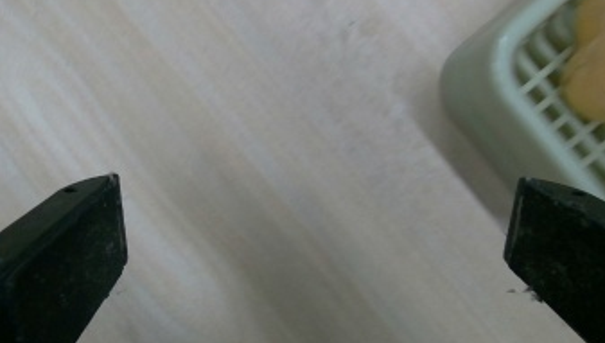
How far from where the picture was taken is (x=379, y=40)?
158 millimetres

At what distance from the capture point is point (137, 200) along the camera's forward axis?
0.14 m

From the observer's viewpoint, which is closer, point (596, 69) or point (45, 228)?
point (45, 228)

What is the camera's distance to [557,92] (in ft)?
0.48

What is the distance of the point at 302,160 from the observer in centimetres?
15.3

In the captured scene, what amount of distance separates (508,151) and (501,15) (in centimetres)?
5.5

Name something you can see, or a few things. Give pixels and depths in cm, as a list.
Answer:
- dish (492, 101): 13.3 cm

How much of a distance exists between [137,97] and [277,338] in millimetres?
107

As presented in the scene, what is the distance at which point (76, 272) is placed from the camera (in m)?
0.07

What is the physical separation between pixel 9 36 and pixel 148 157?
0.230 ft

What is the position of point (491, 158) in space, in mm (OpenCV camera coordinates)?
(74, -5, 157)

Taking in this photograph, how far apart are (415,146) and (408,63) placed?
1.32 inches

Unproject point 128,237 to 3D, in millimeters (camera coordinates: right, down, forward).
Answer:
(-66, 25, 145)

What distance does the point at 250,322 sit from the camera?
5.86 inches

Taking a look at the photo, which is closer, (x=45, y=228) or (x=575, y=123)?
(x=45, y=228)

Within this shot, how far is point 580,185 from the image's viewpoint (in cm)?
13.1

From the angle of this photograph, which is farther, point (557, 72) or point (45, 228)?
point (557, 72)

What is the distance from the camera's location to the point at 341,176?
15.5 cm
